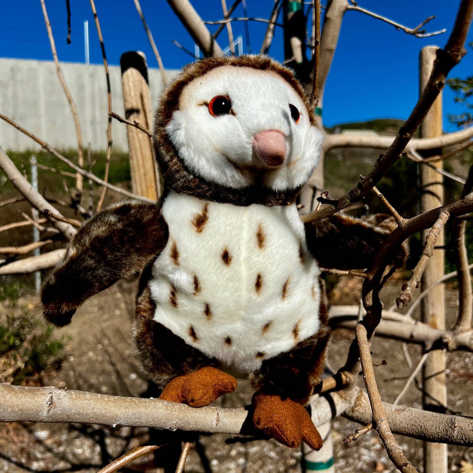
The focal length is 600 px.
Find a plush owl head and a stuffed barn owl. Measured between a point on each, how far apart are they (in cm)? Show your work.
Plush owl head: pixel (236, 132), depth ≈ 44.0 cm
Stuffed barn owl: pixel (224, 246), depth ≈ 45.4 cm
Gap in the image plane ≈ 8.4 cm
Depth gap = 45.4 - 44.0 = 1.4 cm
Straight-line distance = sqrt(gap in the image plane^2 + depth gap^2) = sqrt(8.4^2 + 1.4^2) = 8.5 cm
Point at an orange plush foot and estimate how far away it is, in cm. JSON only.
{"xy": [199, 387], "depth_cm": 46.1}
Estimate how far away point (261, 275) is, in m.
0.459
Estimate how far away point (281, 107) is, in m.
0.445
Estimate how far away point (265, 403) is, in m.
0.468
